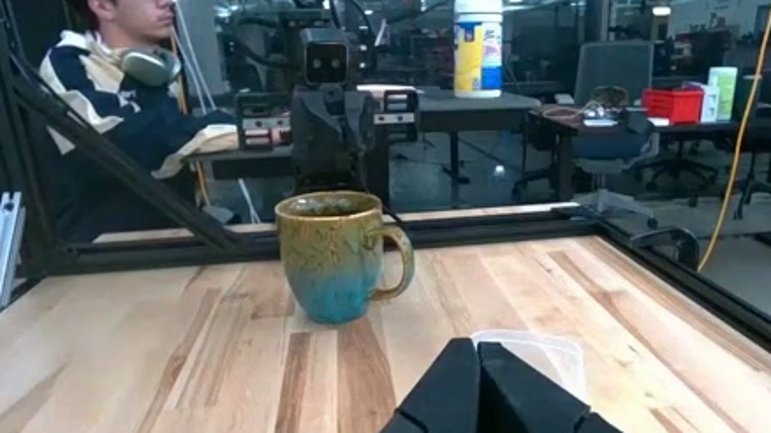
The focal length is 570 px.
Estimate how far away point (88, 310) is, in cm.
61.1
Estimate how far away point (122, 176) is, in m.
0.713
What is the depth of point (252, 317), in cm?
58.3
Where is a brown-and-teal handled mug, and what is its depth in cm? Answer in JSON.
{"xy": [335, 229], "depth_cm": 50.3}
